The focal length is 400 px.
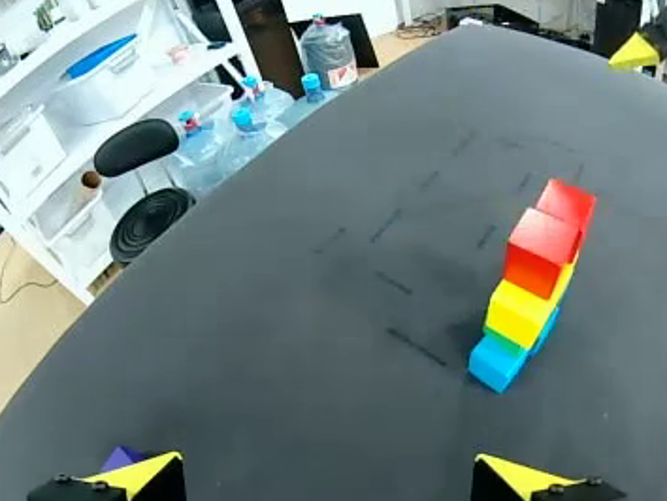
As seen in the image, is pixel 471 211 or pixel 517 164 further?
pixel 517 164

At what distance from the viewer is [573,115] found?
17.15 inches

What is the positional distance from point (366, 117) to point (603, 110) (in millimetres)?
339

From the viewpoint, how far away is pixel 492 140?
422 mm

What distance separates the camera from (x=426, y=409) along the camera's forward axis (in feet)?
0.813

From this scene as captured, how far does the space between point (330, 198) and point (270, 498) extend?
0.285 meters

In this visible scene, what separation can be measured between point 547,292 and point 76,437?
0.393 meters

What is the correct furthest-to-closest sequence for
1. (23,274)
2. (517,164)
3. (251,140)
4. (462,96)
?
(23,274) → (251,140) → (462,96) → (517,164)

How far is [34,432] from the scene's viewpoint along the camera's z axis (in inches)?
11.50

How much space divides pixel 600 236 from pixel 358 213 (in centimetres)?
23.3

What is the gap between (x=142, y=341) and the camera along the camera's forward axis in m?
0.337

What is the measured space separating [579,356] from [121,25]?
1947mm

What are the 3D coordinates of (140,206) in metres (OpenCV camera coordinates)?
(-0.610, -0.159, 1.159)

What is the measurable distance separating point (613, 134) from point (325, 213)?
0.384m

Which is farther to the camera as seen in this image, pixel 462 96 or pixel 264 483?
pixel 462 96

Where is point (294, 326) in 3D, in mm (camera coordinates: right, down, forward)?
(-31, 61, 314)

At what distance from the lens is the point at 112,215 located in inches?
53.08

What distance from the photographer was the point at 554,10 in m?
2.225

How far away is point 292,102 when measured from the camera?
1.424 m

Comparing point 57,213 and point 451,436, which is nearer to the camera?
point 451,436

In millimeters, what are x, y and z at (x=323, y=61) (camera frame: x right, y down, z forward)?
(-49, -1006, 1929)

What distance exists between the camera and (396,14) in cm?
263.1

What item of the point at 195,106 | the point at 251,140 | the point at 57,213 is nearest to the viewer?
the point at 251,140
